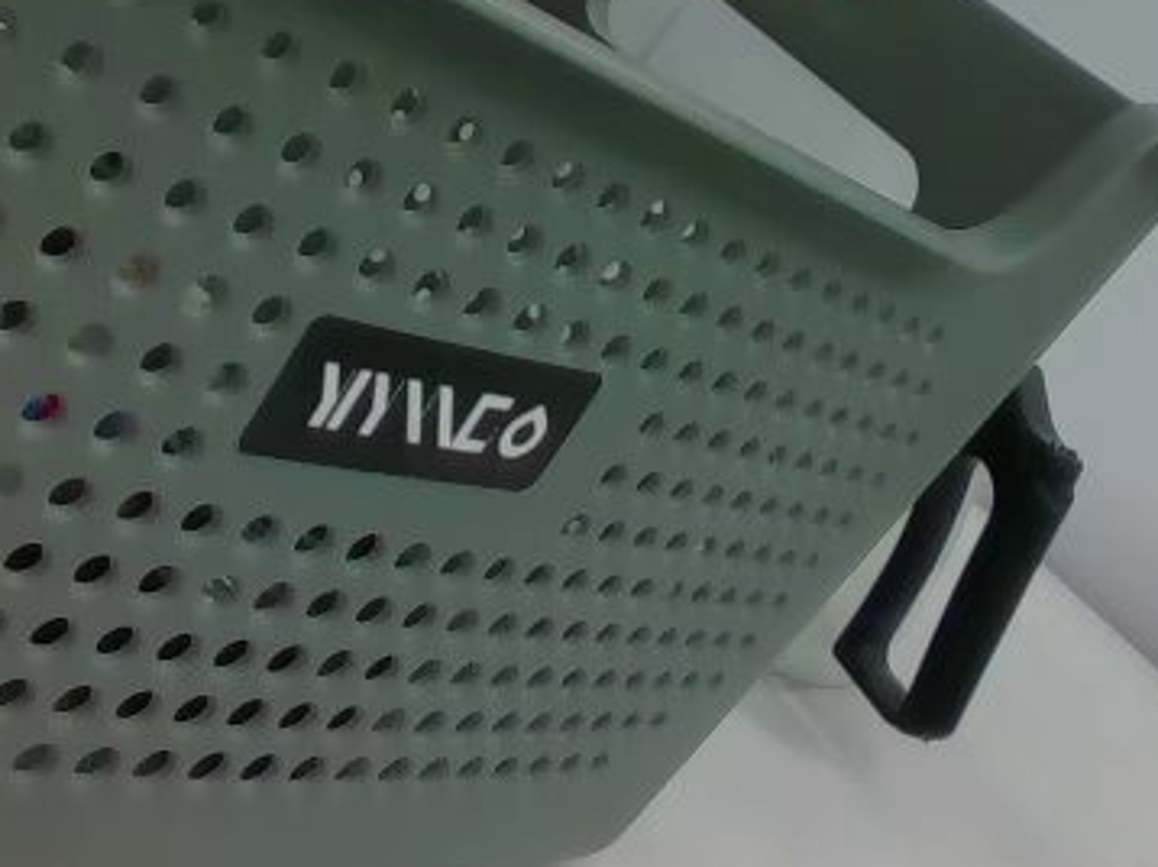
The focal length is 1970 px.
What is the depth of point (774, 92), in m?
0.726
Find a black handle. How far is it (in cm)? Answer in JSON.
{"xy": [1033, 473], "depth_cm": 53.4}
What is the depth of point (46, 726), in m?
0.257
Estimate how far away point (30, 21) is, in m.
0.194
